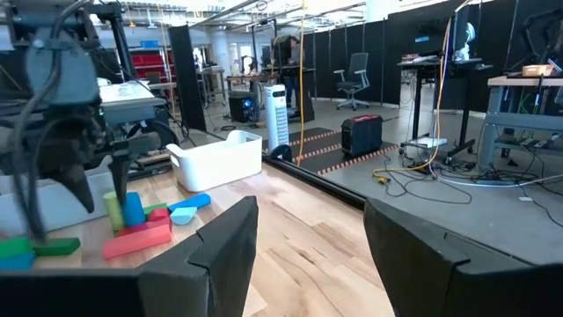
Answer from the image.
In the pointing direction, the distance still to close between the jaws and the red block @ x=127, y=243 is 9.7 in.
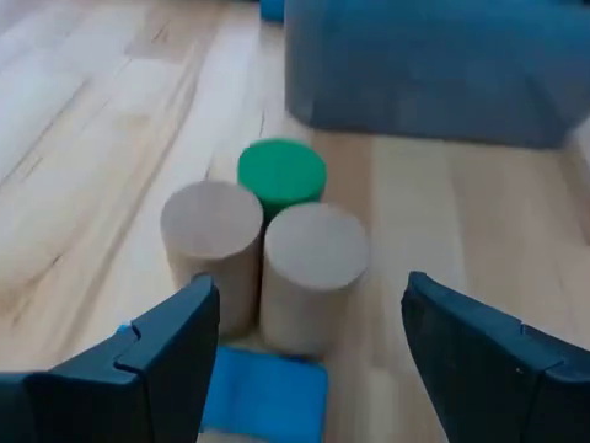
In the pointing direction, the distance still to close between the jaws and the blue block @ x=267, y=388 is 0.3 in.
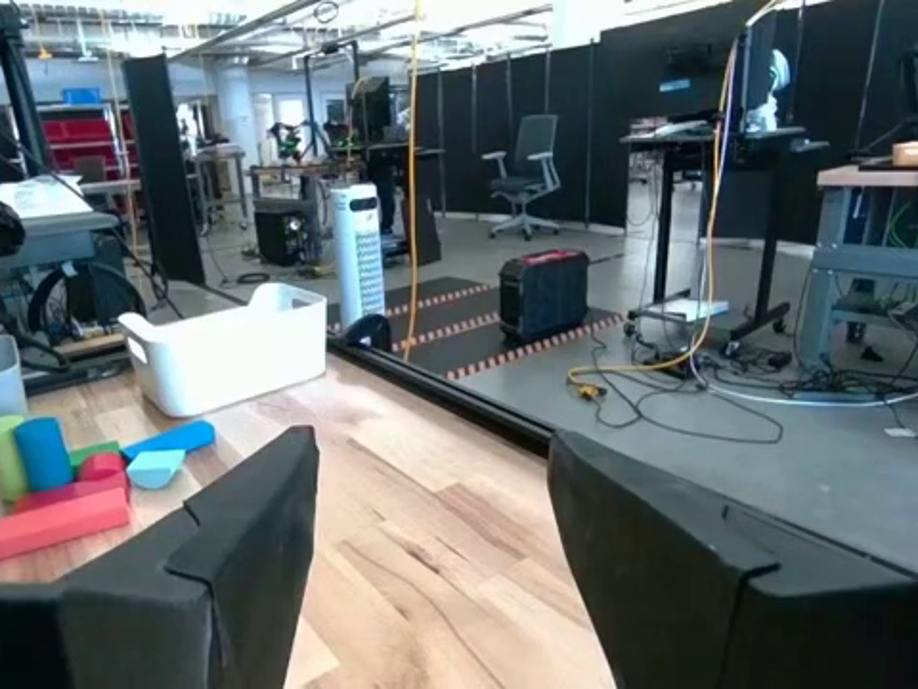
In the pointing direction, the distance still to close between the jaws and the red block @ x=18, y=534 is 9.5 in.
